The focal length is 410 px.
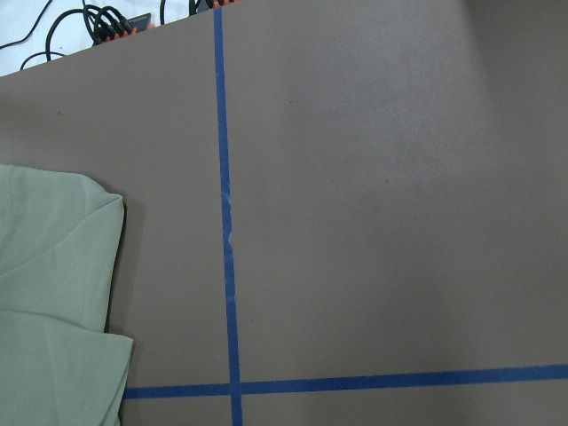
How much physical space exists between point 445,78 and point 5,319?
1.704 feet

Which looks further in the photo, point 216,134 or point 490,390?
point 216,134

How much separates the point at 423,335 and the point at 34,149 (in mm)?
482

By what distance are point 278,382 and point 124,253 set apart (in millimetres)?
206

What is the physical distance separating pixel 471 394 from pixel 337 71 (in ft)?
0.996

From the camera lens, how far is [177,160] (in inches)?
17.06

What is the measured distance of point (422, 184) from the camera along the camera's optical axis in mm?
354

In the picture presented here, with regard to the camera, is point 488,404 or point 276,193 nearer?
point 488,404

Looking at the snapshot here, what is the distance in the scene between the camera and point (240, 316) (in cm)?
37.6

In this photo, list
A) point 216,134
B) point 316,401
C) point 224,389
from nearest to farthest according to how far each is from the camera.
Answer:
point 316,401
point 224,389
point 216,134

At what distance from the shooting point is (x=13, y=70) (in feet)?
2.276

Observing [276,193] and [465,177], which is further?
[276,193]

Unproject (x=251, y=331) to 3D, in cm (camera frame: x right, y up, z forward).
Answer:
(-3.0, -10.8, 37.0)

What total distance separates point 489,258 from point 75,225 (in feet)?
1.358

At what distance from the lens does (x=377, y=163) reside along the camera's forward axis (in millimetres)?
370

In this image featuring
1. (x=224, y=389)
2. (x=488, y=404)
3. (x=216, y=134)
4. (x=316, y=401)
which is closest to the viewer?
(x=488, y=404)

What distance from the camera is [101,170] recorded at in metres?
0.460

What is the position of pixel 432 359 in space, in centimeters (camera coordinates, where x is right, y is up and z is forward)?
(11.6, -11.7, 32.2)

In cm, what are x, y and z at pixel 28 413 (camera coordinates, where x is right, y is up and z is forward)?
(-26.1, -20.6, 41.6)

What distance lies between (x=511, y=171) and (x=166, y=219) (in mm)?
322

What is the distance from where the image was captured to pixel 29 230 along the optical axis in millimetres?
470

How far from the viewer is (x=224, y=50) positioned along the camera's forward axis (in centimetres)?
44.6

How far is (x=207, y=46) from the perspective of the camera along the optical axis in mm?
454
